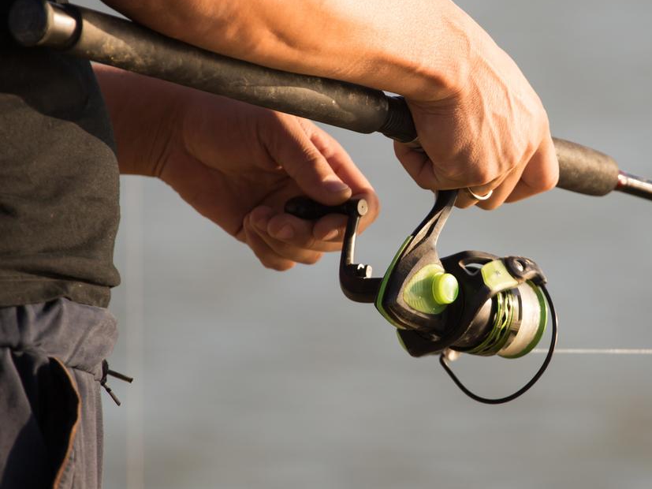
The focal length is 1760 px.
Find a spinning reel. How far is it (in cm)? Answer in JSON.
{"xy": [446, 293], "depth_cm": 126.5}
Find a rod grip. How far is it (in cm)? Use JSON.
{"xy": [254, 80], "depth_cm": 111.5}
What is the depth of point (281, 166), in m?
1.410
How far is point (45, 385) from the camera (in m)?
1.074
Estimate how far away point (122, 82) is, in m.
1.437
